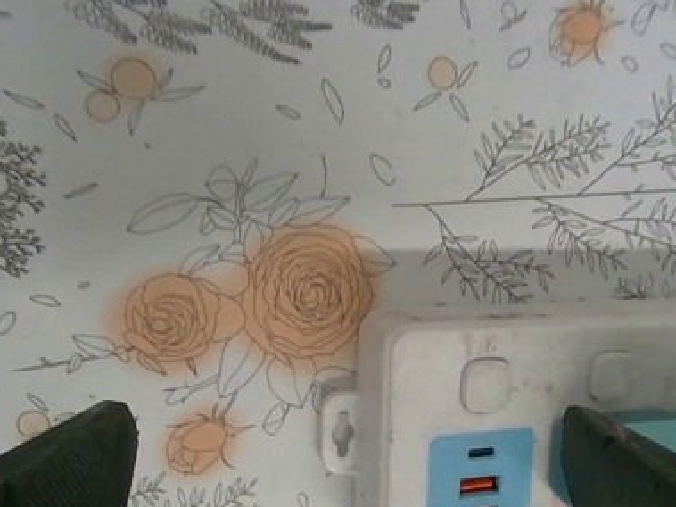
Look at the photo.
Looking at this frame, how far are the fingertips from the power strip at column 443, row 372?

approximately 0.055 m

